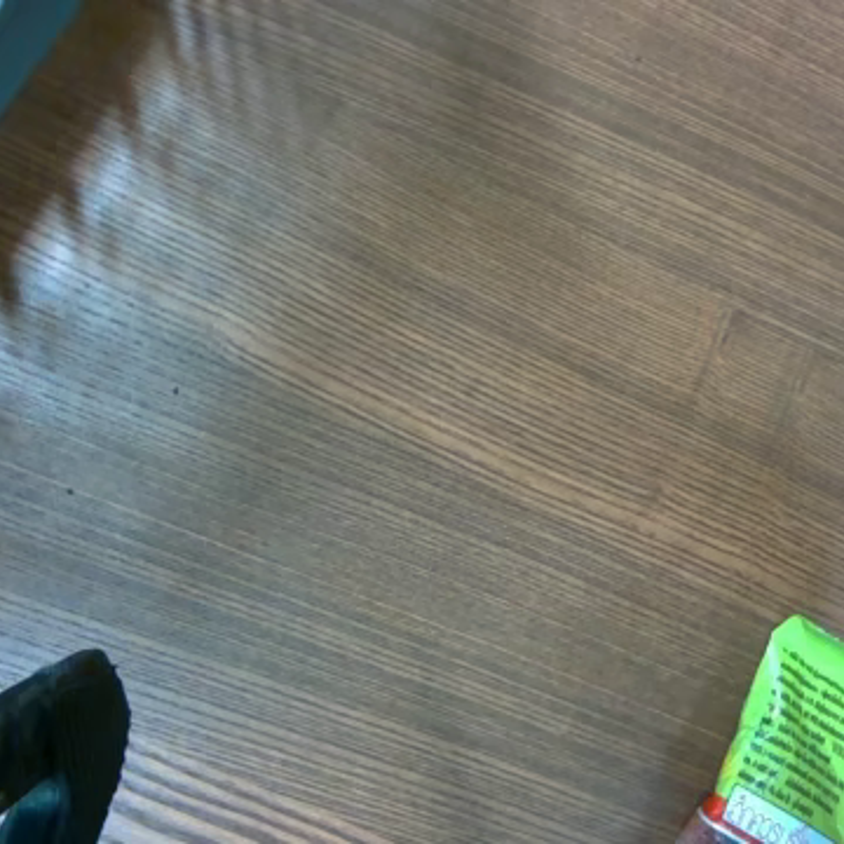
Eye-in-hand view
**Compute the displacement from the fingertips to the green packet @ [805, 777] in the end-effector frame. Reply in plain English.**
99 millimeters to the right, 146 millimeters down and 105 millimeters forward, relative to the hand.

